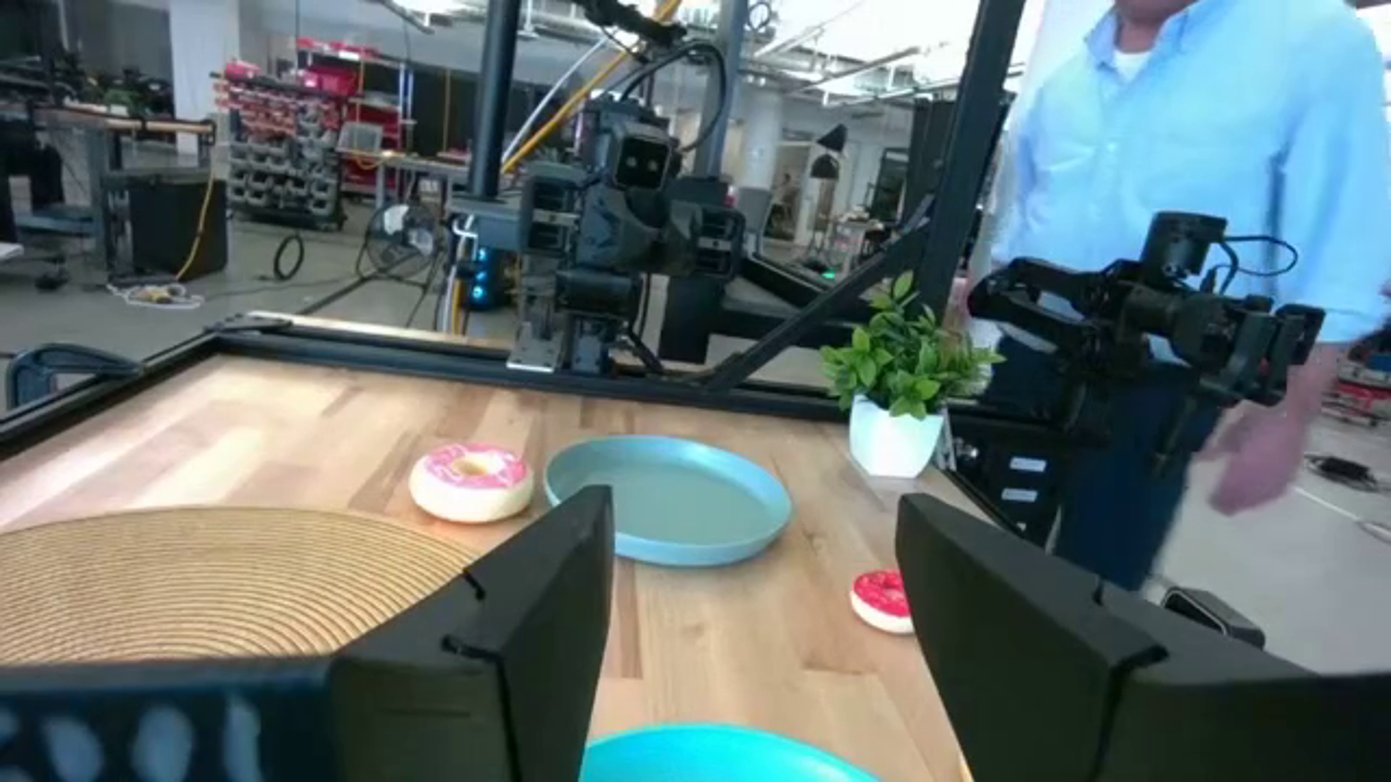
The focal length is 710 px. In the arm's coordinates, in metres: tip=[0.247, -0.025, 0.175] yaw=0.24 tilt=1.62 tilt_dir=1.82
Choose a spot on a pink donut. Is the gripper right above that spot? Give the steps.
Pink donut: pixel (472, 478)
Where the gripper would land: below the picture
Gap right in the picture ≈ -0.130 m
Gap up in the picture ≈ 0.292 m
Picture right, in the arm's axes = (cos(yaw), sin(yaw)) = (cos(0.24), sin(0.24)) = (0.971, 0.238)
Picture up, in the arm's axes = (-sin(yaw), cos(yaw)) = (-0.238, 0.971)
Move = gap right × picture right + gap up × picture up = -0.130 × (0.971, 0.238) + 0.292 × (-0.238, 0.971) = (-0.196, 0.253) m
Goal = tip + move = (0.247, -0.025) + (-0.196, 0.253) = (0.051, 0.228) m
Length of the move = √((-0.196)² + 0.253²) = 0.320 m
Lined up (within 0.02 m)? 0.320 ≥ 0.02, so no
